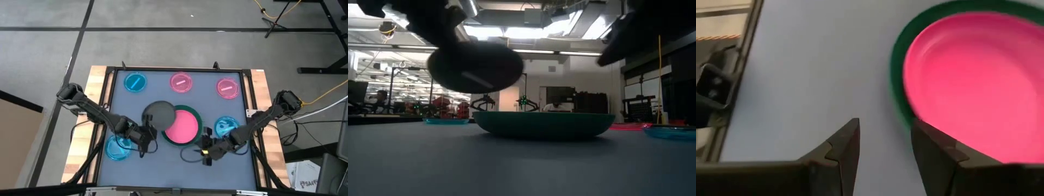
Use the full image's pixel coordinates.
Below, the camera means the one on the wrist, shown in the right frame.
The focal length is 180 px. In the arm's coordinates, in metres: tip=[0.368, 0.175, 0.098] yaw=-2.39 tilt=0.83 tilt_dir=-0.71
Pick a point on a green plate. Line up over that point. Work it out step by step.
Green plate: pixel (900, 109)
Where the gripper would land: (890, 156)
Offset right in the image ~ 0.014 m
Offset up in the image ~ 0.044 m
Image right, in the arm's axes = (cos(yaw), sin(yaw)) = (cos(-2.39), sin(-2.39)) = (-0.731, -0.683)
Image up, in the arm's axes = (-sin(yaw), cos(yaw)) = (0.683, -0.731)
Move = offset right * image right + offset up * image up = 0.014 * (-0.731, -0.683) + 0.044 * (0.683, -0.731) = (0.020, -0.042) m
New position = tip + move = (0.368, 0.175) + (0.020, -0.042) = (0.388, 0.133) m
Distance to move = sqrt(0.020**2 + (-0.042)**2) = 0.047 m
Lined up before the move (within 0.02 m)? 0.047 >= 0.02, so no
